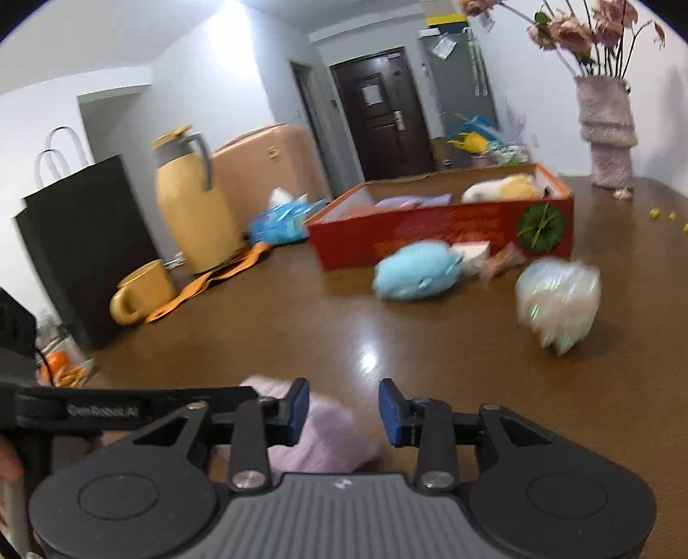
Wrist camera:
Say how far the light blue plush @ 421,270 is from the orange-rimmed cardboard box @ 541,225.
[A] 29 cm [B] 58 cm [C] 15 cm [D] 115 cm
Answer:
[C]
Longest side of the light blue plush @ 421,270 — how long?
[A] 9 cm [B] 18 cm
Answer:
[A]
